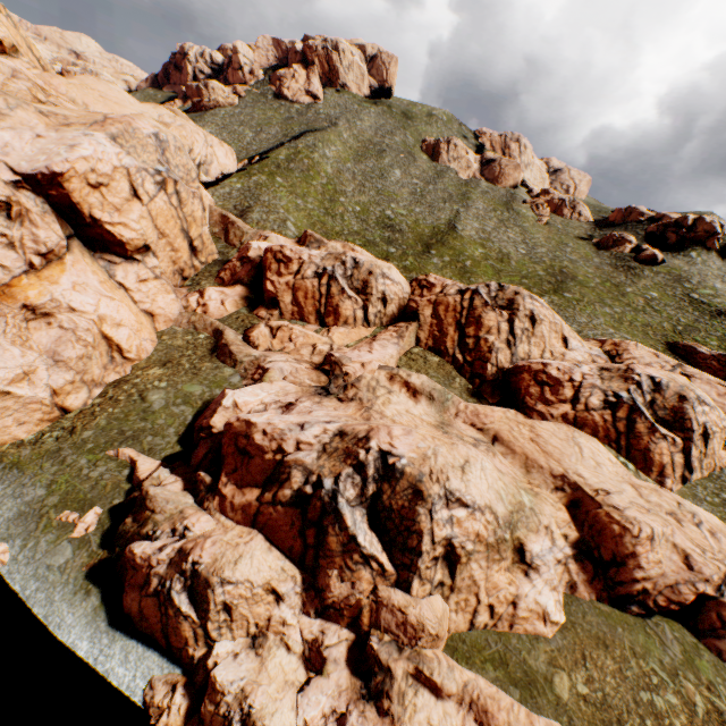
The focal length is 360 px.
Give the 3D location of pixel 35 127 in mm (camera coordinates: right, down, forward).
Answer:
(-29864, -21479, 33125)

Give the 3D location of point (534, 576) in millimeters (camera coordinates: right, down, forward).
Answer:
(9484, 11800, 20031)

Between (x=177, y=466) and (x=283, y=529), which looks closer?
(x=283, y=529)

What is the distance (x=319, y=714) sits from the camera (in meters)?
15.0

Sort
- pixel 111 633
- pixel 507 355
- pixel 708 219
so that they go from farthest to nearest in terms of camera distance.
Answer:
1. pixel 708 219
2. pixel 507 355
3. pixel 111 633

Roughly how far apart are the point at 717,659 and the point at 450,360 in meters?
26.0

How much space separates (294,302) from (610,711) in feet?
125

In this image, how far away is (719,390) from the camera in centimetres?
3538

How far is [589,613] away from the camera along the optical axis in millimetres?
19859

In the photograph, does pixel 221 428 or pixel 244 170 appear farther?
pixel 244 170

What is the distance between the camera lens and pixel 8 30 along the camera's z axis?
42594mm

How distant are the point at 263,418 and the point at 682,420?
32323 mm

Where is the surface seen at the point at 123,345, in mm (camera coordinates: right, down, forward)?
(-20871, -1530, 31578)

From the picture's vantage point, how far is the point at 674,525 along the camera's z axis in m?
21.7

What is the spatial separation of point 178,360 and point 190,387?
4215mm

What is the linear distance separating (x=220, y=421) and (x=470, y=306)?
27.2 metres

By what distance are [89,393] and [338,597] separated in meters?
24.5

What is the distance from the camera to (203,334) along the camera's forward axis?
36.8m

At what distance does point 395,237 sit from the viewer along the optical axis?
61.2 metres

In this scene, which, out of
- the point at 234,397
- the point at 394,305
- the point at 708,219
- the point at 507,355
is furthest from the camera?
the point at 708,219

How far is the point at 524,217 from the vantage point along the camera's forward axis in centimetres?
7312

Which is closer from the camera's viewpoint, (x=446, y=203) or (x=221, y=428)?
(x=221, y=428)

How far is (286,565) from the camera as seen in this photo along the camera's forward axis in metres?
18.1
